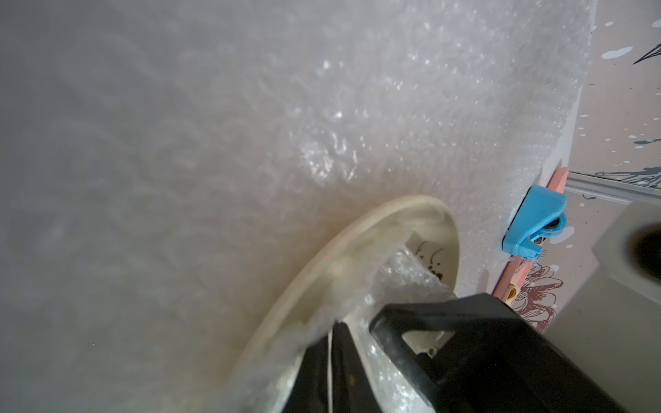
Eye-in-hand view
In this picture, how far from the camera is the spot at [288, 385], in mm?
Around 82 mm.
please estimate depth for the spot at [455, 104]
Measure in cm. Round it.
Approximately 10 cm.
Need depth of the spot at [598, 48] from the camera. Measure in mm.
About 338 mm from the camera.
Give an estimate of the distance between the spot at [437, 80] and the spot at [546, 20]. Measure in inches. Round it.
Straight line: 5 in.
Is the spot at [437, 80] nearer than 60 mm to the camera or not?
No
